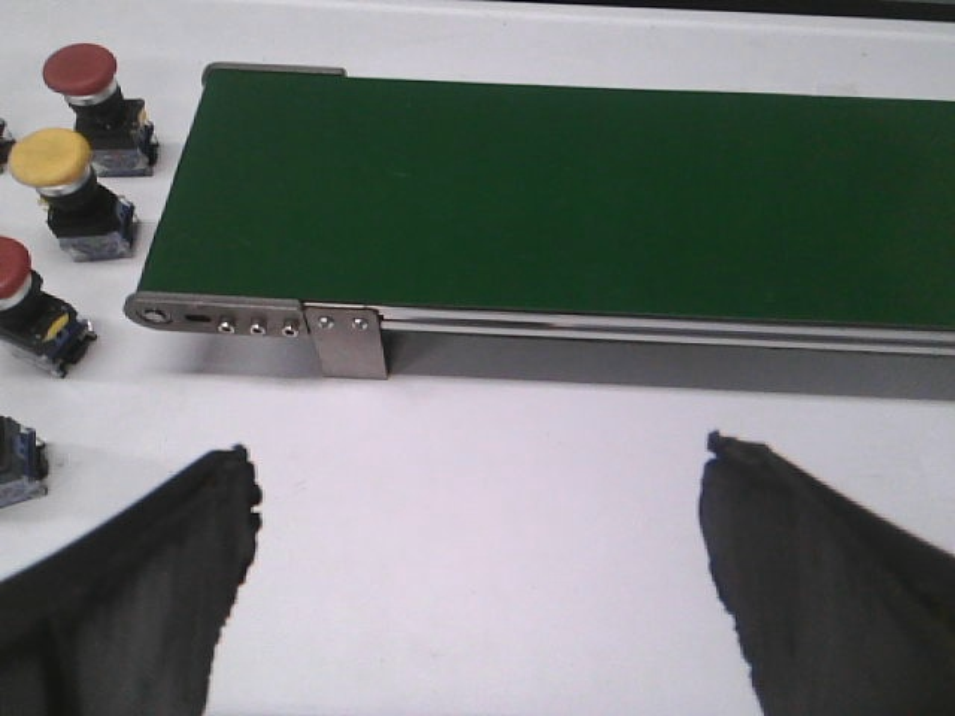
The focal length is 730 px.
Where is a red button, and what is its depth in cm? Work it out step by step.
Pixel: (78, 70)
Edges: (44, 70), (115, 70)
Span in pixels = 115 - 44 = 71 px
True span ≈ 3.7 cm
Distance from the camera = focal length × true span / span in pixels = 730 × 3.7 / 71 = 38.0 cm
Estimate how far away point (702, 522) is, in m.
0.120
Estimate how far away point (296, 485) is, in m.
0.362
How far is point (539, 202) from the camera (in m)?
0.368
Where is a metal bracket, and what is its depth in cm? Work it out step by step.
Pixel: (346, 334)
Edges: (314, 340), (381, 340)
Span in pixels = 381 - 314 = 67 px
True span ≈ 3.3 cm
Distance from the camera = focal length × true span / span in pixels = 730 × 3.3 / 67 = 36.0 cm
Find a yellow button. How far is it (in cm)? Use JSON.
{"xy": [51, 157], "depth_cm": 36.7}
